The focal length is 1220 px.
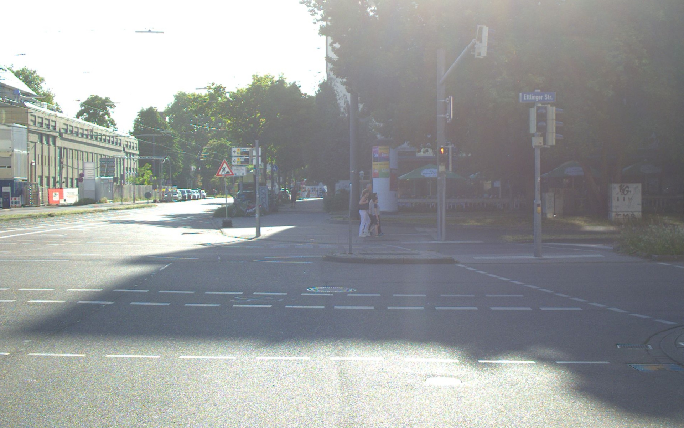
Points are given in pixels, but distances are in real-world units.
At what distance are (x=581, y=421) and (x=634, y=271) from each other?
47.1 feet

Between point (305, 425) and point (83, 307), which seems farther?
point (83, 307)

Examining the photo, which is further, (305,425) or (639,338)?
(639,338)

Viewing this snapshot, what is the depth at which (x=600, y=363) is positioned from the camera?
1152cm

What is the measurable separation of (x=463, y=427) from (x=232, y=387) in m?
2.20

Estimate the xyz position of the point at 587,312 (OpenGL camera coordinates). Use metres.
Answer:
(3.28, -1.35, -16.18)

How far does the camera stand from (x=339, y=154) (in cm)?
7285

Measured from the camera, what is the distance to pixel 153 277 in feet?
68.7

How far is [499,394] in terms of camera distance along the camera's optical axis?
9.70m

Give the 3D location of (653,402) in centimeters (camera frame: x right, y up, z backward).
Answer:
(242, -148, -939)

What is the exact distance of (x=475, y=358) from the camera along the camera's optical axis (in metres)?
11.7

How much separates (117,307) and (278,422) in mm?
8041

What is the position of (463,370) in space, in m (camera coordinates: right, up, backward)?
(1.11, -1.44, -11.01)

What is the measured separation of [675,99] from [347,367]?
113ft

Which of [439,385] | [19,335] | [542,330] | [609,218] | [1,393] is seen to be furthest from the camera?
[609,218]

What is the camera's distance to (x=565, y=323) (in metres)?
14.9

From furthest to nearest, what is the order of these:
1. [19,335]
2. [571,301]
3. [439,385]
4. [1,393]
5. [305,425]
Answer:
[571,301] > [19,335] > [439,385] > [1,393] > [305,425]

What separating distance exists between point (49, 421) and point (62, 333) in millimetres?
5044

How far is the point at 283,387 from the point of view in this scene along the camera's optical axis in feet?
32.2

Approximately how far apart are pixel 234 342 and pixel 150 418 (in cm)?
422

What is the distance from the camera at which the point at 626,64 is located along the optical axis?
4236cm

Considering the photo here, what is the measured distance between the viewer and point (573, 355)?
39.8 ft
